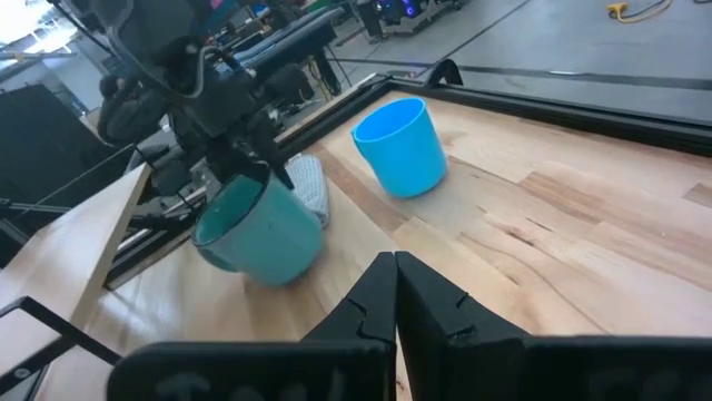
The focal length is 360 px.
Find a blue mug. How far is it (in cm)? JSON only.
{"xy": [394, 135], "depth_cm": 37.0}
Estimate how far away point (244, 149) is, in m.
0.38
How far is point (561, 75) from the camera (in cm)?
220.0
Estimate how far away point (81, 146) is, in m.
3.57
